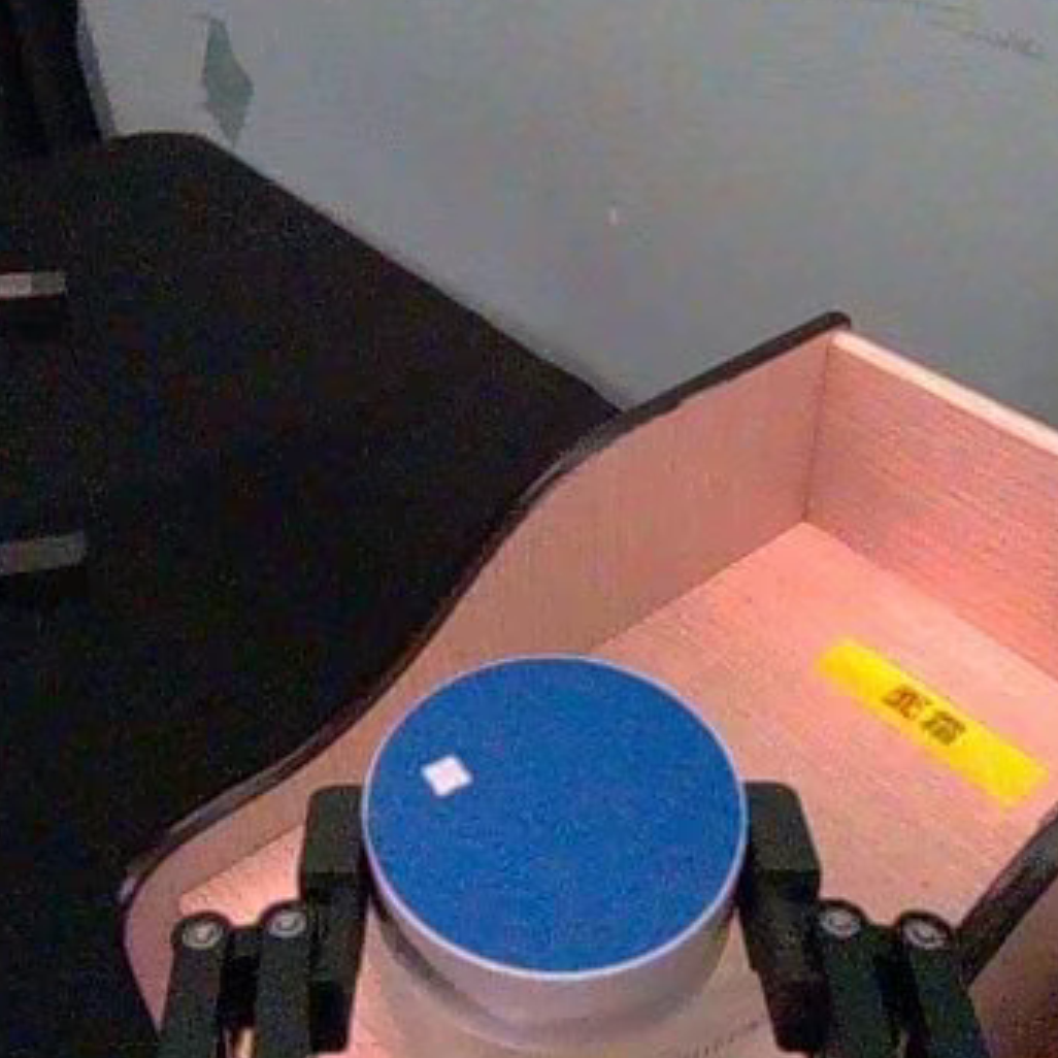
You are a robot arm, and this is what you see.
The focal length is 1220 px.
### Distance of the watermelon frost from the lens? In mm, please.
145

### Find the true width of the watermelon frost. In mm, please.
46

